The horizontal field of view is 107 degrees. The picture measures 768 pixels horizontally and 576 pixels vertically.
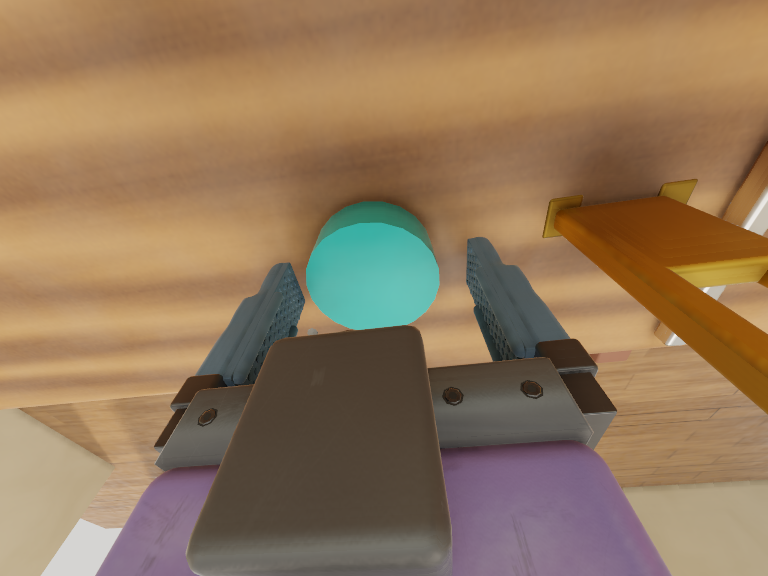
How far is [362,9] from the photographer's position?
10.7cm

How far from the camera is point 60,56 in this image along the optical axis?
0.377 ft

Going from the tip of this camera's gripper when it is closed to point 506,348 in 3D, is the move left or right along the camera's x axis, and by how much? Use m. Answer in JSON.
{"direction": "right", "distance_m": 0.046}

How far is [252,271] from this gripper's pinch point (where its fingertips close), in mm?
83

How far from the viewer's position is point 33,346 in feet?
0.712

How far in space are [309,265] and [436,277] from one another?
0.065 m

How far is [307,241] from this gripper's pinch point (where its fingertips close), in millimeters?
47

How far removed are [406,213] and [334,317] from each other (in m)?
0.071

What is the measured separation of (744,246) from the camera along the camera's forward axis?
4.16 inches

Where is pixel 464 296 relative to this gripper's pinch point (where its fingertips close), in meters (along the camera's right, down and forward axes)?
(0.056, 0.015, 0.031)

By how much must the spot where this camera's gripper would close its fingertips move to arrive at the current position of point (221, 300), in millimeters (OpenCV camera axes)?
(-108, 17, 33)

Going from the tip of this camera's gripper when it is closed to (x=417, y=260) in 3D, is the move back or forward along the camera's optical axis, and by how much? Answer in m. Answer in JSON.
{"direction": "back", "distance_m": 0.018}

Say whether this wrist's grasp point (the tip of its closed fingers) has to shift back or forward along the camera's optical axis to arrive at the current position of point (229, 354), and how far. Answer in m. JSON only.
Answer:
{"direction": "back", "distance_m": 0.057}

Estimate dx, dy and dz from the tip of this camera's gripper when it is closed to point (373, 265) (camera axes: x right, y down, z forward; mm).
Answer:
(-3, -2, -16)

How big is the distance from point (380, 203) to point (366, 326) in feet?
0.230

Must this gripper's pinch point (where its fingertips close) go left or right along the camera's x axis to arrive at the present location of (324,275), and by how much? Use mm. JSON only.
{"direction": "left", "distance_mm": 29}

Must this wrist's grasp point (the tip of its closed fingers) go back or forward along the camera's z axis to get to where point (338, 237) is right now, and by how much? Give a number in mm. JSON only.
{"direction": "back", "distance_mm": 25}

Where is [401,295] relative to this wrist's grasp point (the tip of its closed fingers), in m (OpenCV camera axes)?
(0.012, 0.013, -0.005)

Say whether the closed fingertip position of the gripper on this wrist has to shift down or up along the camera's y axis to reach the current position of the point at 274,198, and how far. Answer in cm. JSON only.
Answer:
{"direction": "up", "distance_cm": 3.8}

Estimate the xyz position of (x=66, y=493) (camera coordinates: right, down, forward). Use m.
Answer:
(-2.075, 1.343, 1.848)
